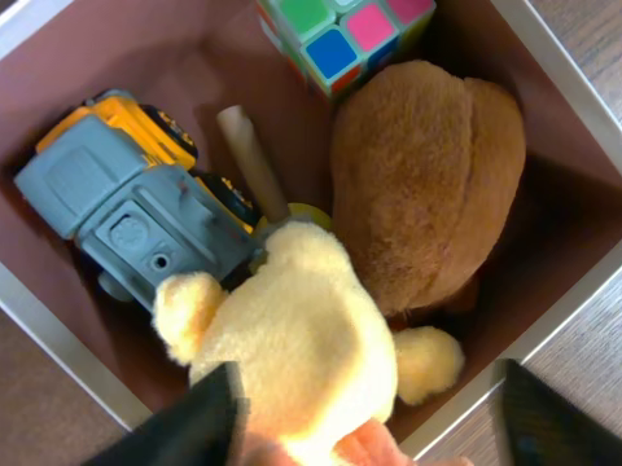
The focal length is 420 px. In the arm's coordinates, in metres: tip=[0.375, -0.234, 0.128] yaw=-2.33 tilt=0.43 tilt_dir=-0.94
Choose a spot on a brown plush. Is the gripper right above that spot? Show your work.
Brown plush: pixel (429, 144)
Spot straight below the gripper: (361, 351)
Error right in the image ≈ 0.026 m
Error up in the image ≈ 0.064 m
Image right, in the arm's axes = (cos(yaw), sin(yaw)) = (cos(-2.33), sin(-2.33)) = (-0.688, -0.725)
Image up, in the arm's axes = (-sin(yaw), cos(yaw)) = (0.725, -0.688)
Move = error right × image right + error up × image up = 0.026 × (-0.688, -0.725) + 0.064 × (0.725, -0.688) = (0.029, -0.063) m
New position = tip + move = (0.375, -0.234) + (0.029, -0.063) = (0.404, -0.297) m
Length of the move = √(0.029² + (-0.063)²) = 0.069 m
Lined up (within 0.02 m)? 0.069 ≥ 0.02, so no
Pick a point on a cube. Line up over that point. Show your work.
Cube: pixel (366, 23)
Spot straight below the gripper: (361, 351)
Error right in the image ≈ 0.004 m
Error up in the image ≈ 0.117 m
Image right, in the arm's axes = (cos(yaw), sin(yaw)) = (cos(-2.33), sin(-2.33)) = (-0.688, -0.725)
Image up, in the arm's axes = (-sin(yaw), cos(yaw)) = (0.725, -0.688)
Move = error right × image right + error up × image up = 0.004 × (-0.688, -0.725) + 0.117 × (0.725, -0.688) = (0.082, -0.083) m
New position = tip + move = (0.375, -0.234) + (0.082, -0.083) = (0.457, -0.317) m
Length of the move = √(0.082² + (-0.083)²) = 0.117 m
Lined up to begin with (within 0.02 m)? 0.117 ≥ 0.02, so no
